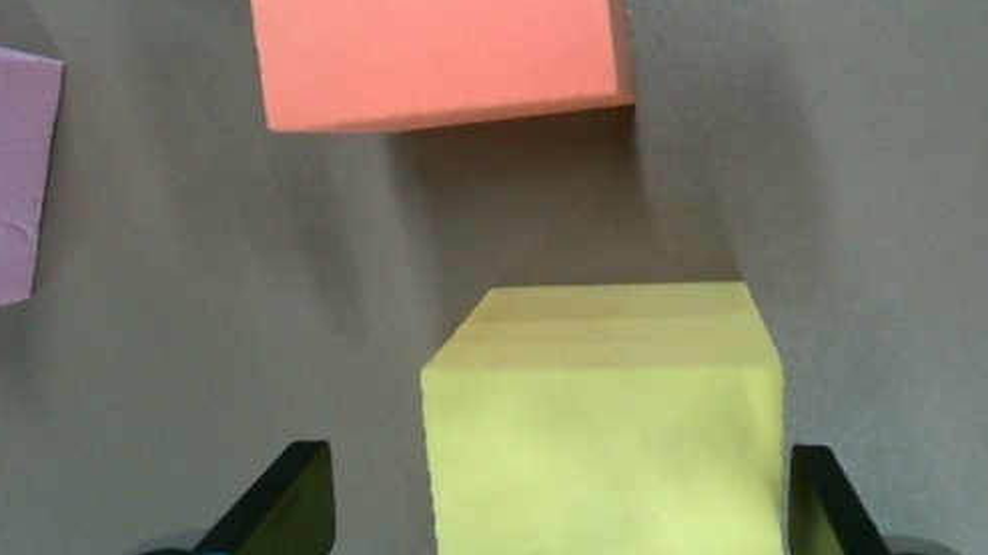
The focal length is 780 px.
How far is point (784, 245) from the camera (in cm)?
18.8
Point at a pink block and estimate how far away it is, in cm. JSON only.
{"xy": [9, 87], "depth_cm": 18.0}
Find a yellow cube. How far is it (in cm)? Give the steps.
Pixel: (606, 417)
Endpoints: (431, 474), (780, 474)
Apparent span = 780 - 431 = 349 px
Real span: about 6.0 cm
Depth = focal length * real span / apparent span = 780 * 6.0 / 349 = 13.4 cm
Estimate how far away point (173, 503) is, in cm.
20.6
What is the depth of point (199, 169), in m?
0.20
